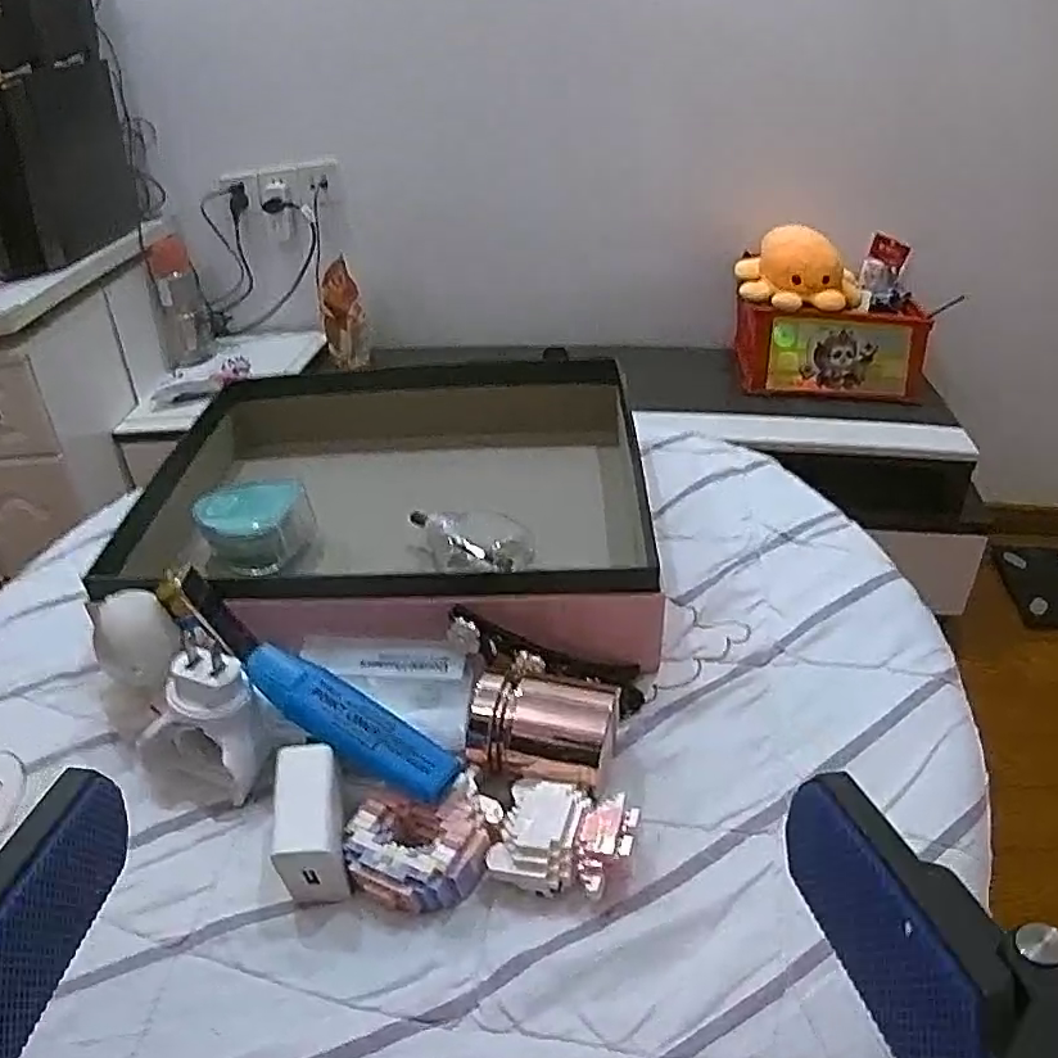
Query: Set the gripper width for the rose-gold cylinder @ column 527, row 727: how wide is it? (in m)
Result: 0.040 m
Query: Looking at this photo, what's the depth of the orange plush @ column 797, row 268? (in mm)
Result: 1121 mm
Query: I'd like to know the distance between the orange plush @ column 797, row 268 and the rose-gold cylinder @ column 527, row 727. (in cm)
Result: 110.5 cm
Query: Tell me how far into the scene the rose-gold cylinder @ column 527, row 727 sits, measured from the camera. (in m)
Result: 0.300 m
